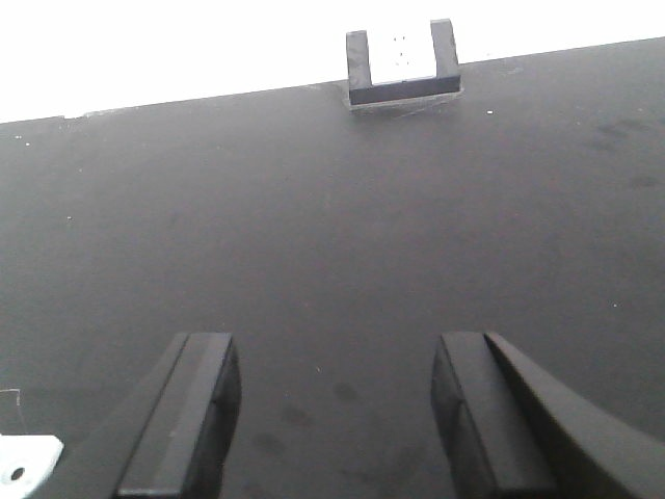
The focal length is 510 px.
Looking through the camera, the spot at pixel 369,335 is about 40 centimetres away.
In camera coordinates, the spot at pixel 3,134 has a depth of 79 centimetres.
The z-distance from the camera to the spot at pixel 285,78 is 77 centimetres.
